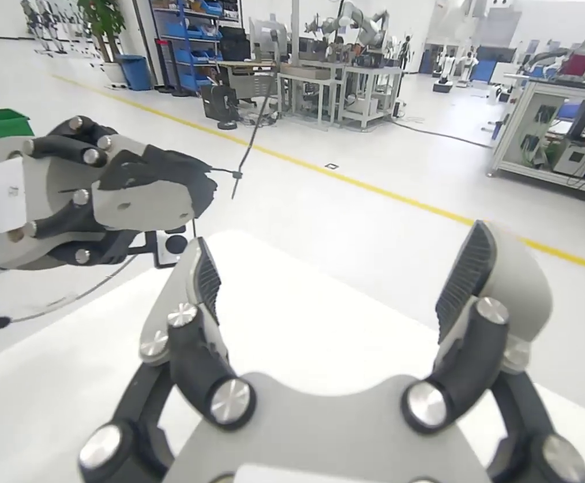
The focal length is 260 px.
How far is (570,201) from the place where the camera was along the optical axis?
2029 millimetres

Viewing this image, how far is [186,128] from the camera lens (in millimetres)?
3274

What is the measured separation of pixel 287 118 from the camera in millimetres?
3864

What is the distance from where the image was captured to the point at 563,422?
322 mm

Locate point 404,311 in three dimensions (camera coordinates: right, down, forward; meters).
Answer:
(0.581, 0.356, 1.279)

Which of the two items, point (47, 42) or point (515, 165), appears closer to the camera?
point (515, 165)

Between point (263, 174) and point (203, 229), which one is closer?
point (203, 229)

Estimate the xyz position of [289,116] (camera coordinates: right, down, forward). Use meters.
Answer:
(-0.026, -1.955, 3.901)

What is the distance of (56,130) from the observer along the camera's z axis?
0.516 ft

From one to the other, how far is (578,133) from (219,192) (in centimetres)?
338.8

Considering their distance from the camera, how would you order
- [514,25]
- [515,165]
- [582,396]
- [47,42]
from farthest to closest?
[47,42] > [514,25] > [515,165] > [582,396]

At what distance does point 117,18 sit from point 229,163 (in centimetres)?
358.8

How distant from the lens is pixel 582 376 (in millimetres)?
980

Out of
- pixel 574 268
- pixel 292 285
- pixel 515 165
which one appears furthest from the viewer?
pixel 515 165

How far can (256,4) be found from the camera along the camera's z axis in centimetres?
429.5

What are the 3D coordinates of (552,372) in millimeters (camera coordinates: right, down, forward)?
(1125, 567, 1003)

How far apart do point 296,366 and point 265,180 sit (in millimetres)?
2086

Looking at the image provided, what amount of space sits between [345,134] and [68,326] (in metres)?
3.51

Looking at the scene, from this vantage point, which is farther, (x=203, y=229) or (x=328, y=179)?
(x=328, y=179)

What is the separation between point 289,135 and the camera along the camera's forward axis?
3.27 m

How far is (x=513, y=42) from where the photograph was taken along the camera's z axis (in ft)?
12.64

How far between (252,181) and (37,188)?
2232mm

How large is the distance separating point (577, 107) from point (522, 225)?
5.774ft
